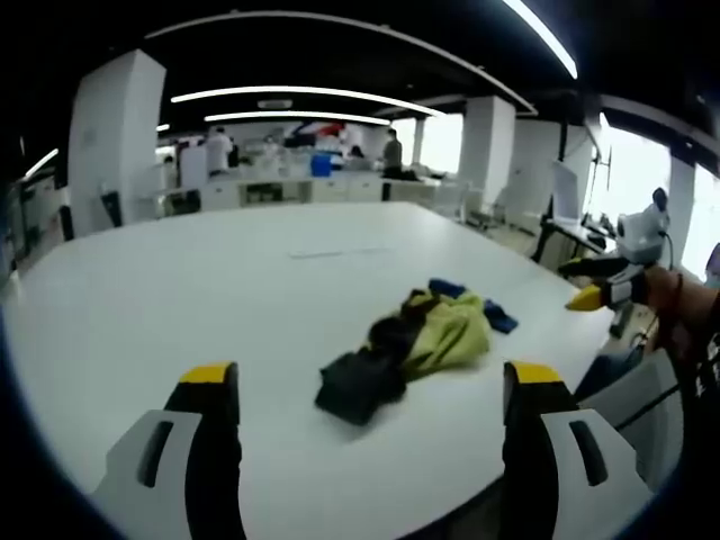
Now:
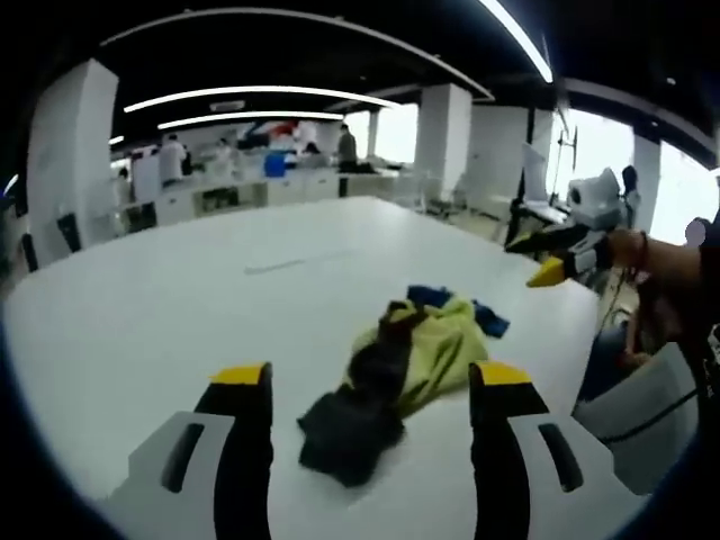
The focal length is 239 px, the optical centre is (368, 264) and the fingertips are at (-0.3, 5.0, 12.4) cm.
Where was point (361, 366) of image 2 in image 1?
[379, 332]
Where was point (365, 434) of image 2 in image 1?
[373, 381]
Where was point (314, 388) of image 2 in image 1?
[337, 348]
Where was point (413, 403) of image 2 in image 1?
[417, 370]
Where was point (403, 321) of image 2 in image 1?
[420, 305]
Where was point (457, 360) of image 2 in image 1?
[461, 341]
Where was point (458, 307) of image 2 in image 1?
[469, 299]
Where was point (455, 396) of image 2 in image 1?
[455, 373]
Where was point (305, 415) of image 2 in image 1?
[327, 366]
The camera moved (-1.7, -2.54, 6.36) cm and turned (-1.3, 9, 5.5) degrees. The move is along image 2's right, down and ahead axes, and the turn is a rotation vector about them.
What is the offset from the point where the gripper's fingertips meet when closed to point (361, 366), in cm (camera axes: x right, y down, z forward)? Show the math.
Same point in image 1: (379, 332)
Lens distortion: too large to triangulate
Estimated depth ≈ 22.5 cm
Right of the camera ≈ -0.8 cm
Down from the camera ≈ 10.3 cm
Offset = (right, down, depth) - fingertips = (-0.8, 10.3, 22.5) - (-0.3, 5.0, 12.4) = (-0.5, 5.3, 10.1) cm
Is that point where the fingertips would close? no
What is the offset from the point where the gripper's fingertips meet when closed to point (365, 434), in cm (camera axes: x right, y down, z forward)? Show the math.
Same point in image 1: (373, 381)
Lens distortion: too large to triangulate
Estimated depth ≈ 15.7 cm
Right of the camera ≈ -0.3 cm
Down from the camera ≈ 13.7 cm
Offset = (right, down, depth) - fingertips = (-0.3, 13.7, 15.7) - (-0.3, 5.0, 12.4) = (0.0, 8.7, 3.3) cm
Is that point where the fingertips would close? no
